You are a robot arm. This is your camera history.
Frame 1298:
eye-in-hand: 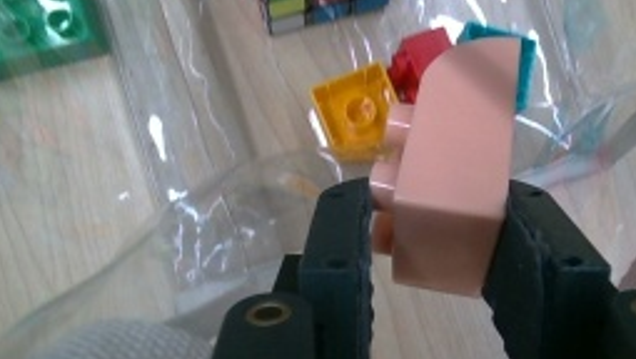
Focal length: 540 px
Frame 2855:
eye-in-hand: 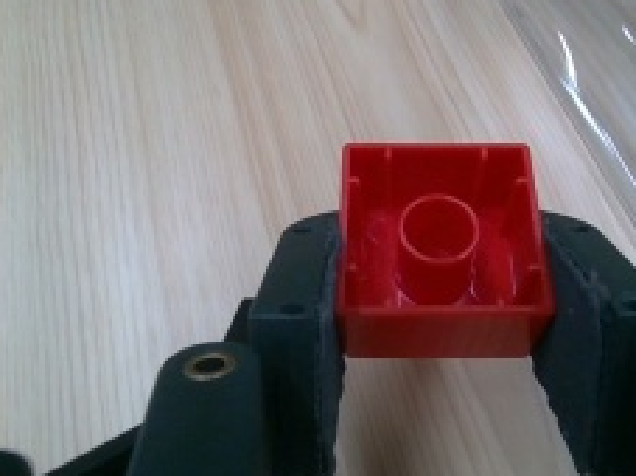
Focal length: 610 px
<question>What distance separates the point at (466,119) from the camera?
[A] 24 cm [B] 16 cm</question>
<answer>[B] 16 cm</answer>
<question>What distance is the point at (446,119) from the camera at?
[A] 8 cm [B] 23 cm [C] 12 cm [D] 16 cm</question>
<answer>[D] 16 cm</answer>
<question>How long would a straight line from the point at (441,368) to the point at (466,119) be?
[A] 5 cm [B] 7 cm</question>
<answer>[B] 7 cm</answer>
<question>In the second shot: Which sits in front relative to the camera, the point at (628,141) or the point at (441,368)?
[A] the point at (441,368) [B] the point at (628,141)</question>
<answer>[A] the point at (441,368)</answer>
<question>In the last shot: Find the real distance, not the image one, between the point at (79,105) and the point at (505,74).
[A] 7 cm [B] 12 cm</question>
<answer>[B] 12 cm</answer>
